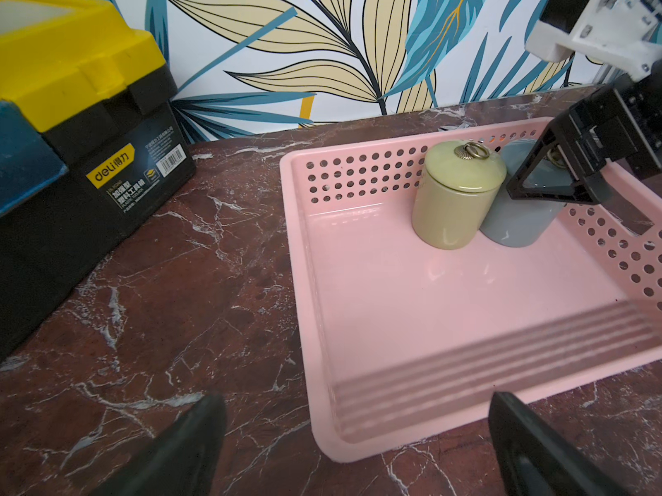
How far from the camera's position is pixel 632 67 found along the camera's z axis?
17.3 cm

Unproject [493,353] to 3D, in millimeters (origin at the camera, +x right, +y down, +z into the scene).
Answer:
(149, 90, 241)

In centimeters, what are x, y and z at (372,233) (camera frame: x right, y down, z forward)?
(5.1, -1.7, 32.9)

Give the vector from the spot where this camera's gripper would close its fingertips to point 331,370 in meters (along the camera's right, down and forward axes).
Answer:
(-0.008, 0.049, 0.148)

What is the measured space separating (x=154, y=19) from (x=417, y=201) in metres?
0.397

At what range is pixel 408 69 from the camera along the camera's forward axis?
0.485m

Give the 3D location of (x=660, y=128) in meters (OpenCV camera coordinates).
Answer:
(0.222, -0.076, 0.166)

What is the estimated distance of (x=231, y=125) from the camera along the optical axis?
1.589 ft

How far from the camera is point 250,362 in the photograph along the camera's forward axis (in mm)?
256

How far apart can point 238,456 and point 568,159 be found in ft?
1.052

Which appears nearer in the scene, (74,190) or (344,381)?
(344,381)

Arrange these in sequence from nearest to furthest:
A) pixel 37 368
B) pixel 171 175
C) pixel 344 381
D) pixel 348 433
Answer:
pixel 348 433
pixel 344 381
pixel 37 368
pixel 171 175

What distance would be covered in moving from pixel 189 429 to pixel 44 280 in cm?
30.2

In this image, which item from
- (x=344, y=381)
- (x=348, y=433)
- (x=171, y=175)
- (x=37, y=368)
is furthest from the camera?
(x=171, y=175)

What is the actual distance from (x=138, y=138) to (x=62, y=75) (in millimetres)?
82

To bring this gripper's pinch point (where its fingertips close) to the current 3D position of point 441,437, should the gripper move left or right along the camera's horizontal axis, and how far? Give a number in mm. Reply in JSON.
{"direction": "right", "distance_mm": 78}

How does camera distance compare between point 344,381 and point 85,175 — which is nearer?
point 344,381

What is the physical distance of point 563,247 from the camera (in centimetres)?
30.2

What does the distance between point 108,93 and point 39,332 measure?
0.716 ft

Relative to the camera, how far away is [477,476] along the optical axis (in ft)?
0.637

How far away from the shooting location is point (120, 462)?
220mm

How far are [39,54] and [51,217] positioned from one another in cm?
12.2

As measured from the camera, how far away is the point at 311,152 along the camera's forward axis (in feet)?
0.967

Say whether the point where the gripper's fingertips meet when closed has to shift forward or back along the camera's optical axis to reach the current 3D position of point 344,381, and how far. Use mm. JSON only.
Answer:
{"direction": "forward", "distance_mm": 142}

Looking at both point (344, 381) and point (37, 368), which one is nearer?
point (344, 381)

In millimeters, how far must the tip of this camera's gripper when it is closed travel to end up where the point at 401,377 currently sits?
160

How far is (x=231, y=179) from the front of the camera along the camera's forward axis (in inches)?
16.04
